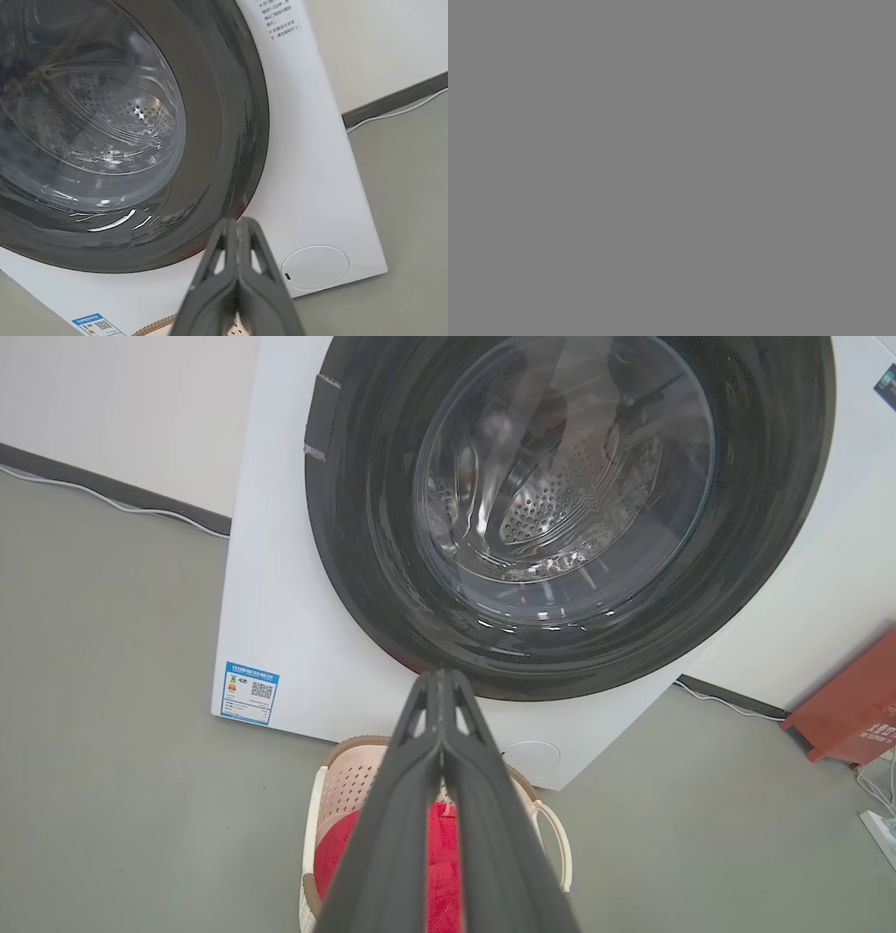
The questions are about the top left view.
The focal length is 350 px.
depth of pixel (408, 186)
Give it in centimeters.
Approximately 65.4cm.

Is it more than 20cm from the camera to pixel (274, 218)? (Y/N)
Y

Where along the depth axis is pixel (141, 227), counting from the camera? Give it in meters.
0.465m or so.

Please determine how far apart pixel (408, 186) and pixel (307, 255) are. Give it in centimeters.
28.7cm

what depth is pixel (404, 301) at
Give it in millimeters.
Approximately 491mm.

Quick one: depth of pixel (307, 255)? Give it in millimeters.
It's about 512mm away.

